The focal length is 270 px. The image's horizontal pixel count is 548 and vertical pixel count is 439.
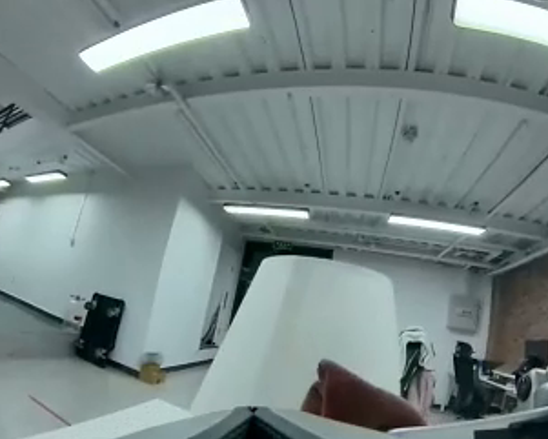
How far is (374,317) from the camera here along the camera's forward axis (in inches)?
8.69

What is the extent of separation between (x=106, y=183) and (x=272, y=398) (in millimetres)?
4538

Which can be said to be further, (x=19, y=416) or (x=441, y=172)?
(x=441, y=172)

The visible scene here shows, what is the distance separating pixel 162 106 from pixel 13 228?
14.729 feet

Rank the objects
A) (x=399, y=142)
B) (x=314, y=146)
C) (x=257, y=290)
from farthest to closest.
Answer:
(x=314, y=146)
(x=399, y=142)
(x=257, y=290)

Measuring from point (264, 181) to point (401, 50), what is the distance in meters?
2.41

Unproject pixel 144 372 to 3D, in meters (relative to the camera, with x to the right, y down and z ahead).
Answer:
(-1.498, 1.737, 2.630)

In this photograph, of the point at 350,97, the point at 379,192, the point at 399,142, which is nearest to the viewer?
the point at 350,97

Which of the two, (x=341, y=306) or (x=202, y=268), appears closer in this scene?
(x=341, y=306)

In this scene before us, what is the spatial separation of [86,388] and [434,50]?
3.99 m

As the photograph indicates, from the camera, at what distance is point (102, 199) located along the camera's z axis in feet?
12.26

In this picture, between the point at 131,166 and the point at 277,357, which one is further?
the point at 131,166

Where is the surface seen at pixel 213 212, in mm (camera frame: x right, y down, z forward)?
(-942, -130, 4303)

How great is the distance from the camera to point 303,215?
354.3cm

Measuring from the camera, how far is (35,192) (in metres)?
4.25

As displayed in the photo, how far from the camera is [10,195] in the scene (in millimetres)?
4460

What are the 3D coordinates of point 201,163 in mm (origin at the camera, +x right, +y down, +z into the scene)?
(-950, -769, 3609)

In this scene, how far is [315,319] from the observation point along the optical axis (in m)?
0.21

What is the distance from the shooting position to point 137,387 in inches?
93.02

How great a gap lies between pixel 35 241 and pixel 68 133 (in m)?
2.37

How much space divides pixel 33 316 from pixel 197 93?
3.96 meters

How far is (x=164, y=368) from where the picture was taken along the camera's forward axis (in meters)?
3.13

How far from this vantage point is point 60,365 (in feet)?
7.36
